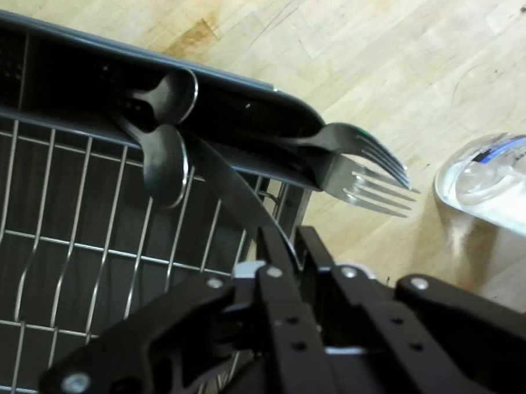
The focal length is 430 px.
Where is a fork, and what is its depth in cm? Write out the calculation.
Position in the image: (342, 175)
Endpoints: (341, 199), (357, 163)
Size in the image = √((357 - 341)² + (199 - 163)²) = 39 px
Actual size ≈ 2.5 cm
Distance = focal length · actual size / size in the image = 430 · 2.5 / 39 = 27.6 cm
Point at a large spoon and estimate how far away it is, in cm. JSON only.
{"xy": [171, 98], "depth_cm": 23.9}
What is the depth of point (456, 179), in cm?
42.5
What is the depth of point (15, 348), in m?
0.409
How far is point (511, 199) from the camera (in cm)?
41.3
